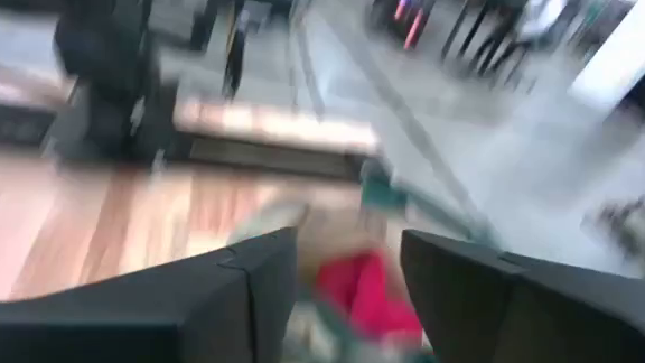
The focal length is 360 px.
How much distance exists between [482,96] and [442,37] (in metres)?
0.975

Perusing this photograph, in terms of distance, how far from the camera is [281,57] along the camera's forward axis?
306.4 cm

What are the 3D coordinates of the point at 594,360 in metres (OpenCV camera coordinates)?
(0.034, 0.022, 0.046)

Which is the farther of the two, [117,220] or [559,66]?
[559,66]

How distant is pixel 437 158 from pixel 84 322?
9.177 ft

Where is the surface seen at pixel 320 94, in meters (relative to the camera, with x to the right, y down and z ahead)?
(-0.013, -0.673, 2.821)

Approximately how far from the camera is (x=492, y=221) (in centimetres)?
228.1

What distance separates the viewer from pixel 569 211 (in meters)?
2.723

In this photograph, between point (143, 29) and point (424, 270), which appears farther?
point (143, 29)

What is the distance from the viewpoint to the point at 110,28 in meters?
0.327

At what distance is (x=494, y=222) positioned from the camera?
7.518ft

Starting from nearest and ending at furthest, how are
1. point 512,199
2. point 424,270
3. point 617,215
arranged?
point 424,270 → point 512,199 → point 617,215

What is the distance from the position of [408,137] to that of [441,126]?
529 mm

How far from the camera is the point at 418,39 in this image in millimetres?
4501

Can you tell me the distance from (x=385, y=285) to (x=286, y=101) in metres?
2.361

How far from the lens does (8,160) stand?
37.0 centimetres

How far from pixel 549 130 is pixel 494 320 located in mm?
4660

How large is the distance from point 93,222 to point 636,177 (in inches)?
185.14

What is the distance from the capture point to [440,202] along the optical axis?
88.81 inches

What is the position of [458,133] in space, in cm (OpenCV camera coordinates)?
(117.0, -40.9, 313.7)

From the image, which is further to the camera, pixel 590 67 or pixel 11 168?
pixel 590 67

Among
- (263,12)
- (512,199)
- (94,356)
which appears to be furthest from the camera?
(512,199)

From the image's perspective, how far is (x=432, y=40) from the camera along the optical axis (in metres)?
4.586
